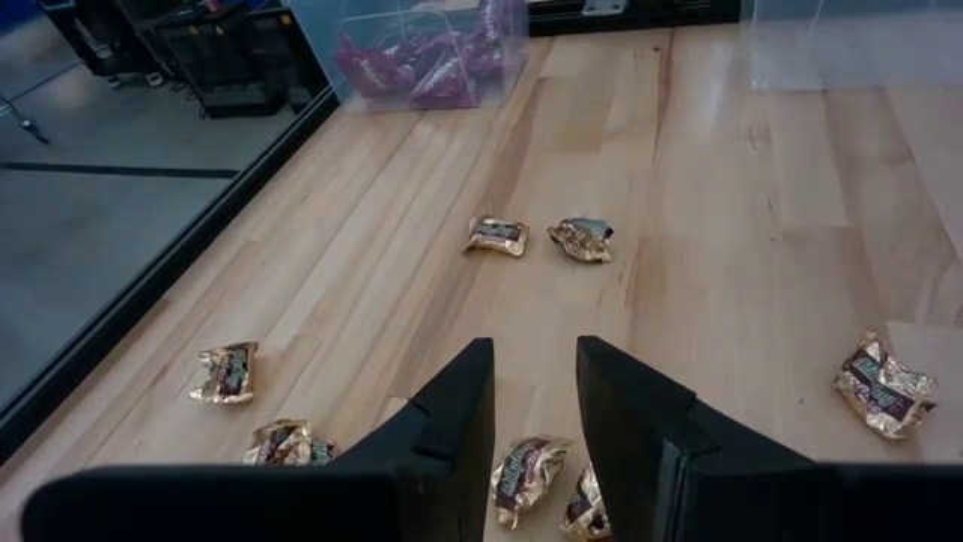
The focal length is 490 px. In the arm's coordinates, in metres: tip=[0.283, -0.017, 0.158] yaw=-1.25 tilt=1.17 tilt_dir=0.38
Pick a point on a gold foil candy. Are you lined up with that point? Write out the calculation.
Gold foil candy: at (533, 461)
Where the gripper would land if lowered straight down: below the picture
Gap right in the picture ≈ -0.006 m
Gap up in the picture ≈ 0.044 m
Picture right, in the arm's axes = (cos(yaw), sin(yaw)) = (cos(-1.25), sin(-1.25)) = (0.315, -0.949)
Picture up, in the arm's axes = (-sin(yaw), cos(yaw)) = (0.949, 0.315)
Move = gap right * picture right + gap up * picture up = -0.006 * (0.315, -0.949) + 0.044 * (0.949, 0.315) = (0.040, 0.020) m
New position = tip + move = (0.283, -0.017) + (0.040, 0.020) = (0.323, 0.003) m
Distance to move = sqrt(0.040^2 + 0.020^2) = 0.045 m
Lined up (within 0.02 m)? 0.045 >= 0.02, so no
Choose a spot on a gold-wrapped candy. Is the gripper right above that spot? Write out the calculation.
Gold-wrapped candy: at (888, 390)
Where the gripper would land if lowered straight down: below the picture
Gap right in the picture ≈ 0.169 m
Gap up in the picture ≈ 0.066 m
Picture right, in the arm's axes = (cos(yaw), sin(yaw)) = (cos(-1.25), sin(-1.25)) = (0.315, -0.949)
Picture up, in the arm's axes = (-sin(yaw), cos(yaw)) = (0.949, 0.315)
Move = gap right * picture right + gap up * picture up = 0.169 * (0.315, -0.949) + 0.066 * (0.949, 0.315) = (0.116, -0.140) m
New position = tip + move = (0.283, -0.017) + (0.116, -0.140) = (0.399, -0.157) m
Distance to move = sqrt(0.116^2 + (-0.140)^2) = 0.182 m
Lined up (within 0.02 m)? 0.182 >= 0.02, so no
